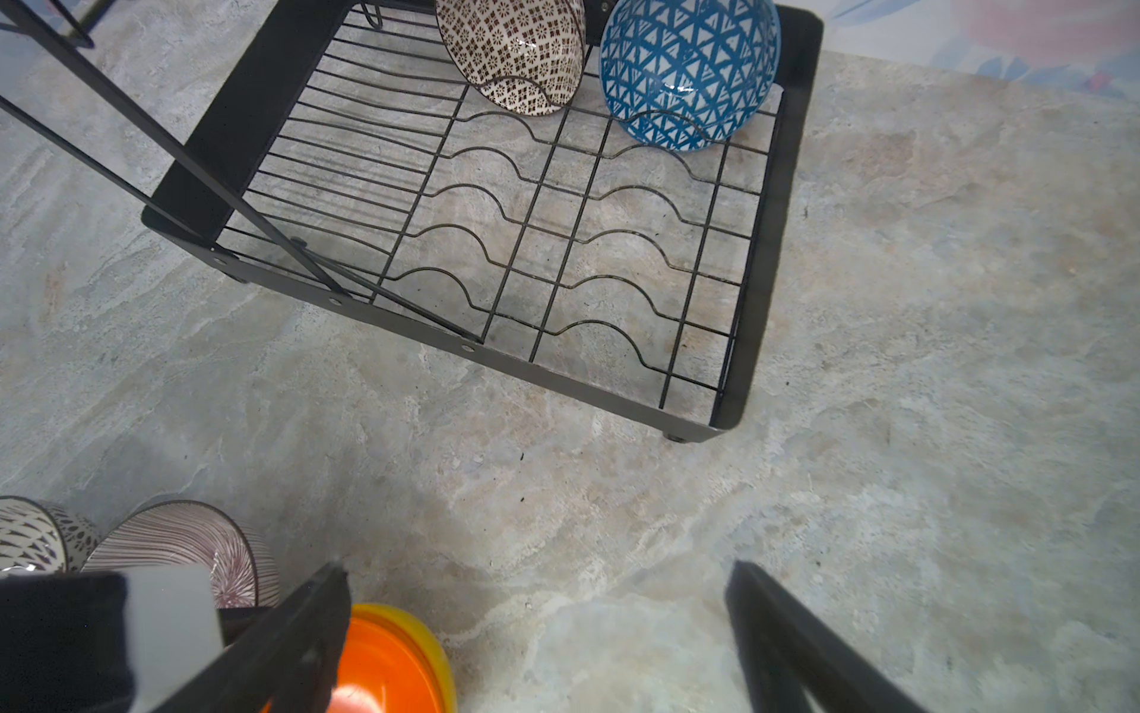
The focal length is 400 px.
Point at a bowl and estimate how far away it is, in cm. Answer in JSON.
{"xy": [690, 55], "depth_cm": 30.1}
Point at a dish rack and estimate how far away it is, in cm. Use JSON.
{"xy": [567, 254], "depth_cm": 30.0}
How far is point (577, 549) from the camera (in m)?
0.260
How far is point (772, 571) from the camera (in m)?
0.247
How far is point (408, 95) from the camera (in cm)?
36.6
